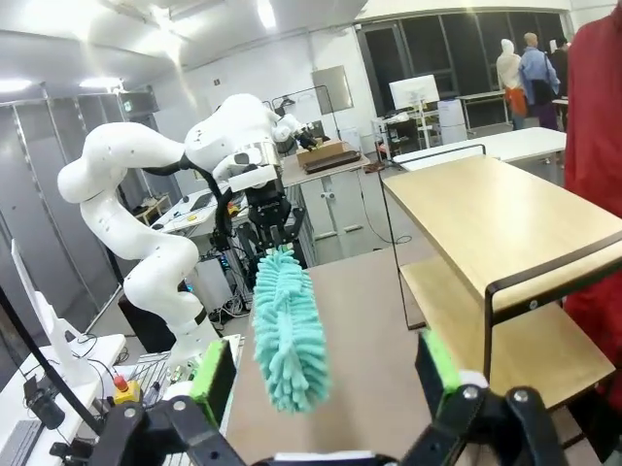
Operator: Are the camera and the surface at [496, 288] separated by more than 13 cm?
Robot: yes
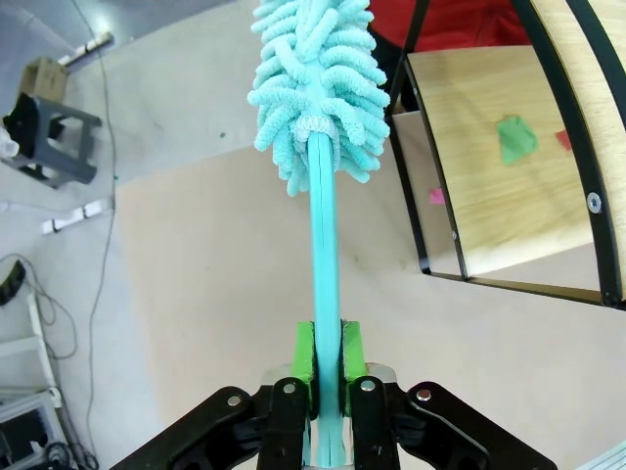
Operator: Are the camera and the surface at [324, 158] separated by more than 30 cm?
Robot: no
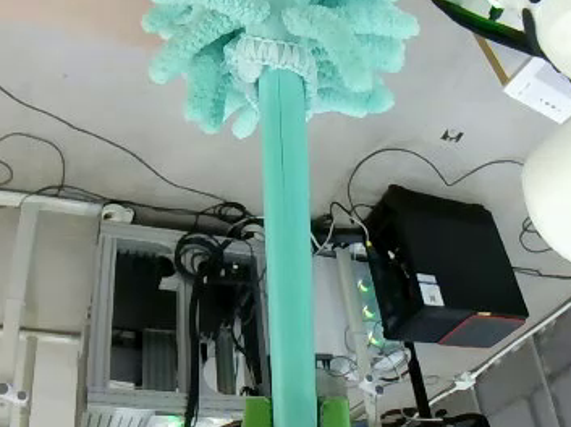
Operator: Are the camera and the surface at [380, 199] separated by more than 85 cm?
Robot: yes
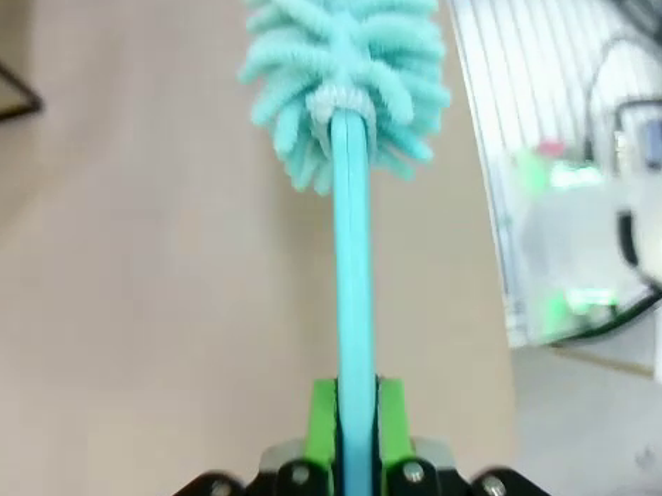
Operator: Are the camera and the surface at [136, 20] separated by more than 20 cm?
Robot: yes
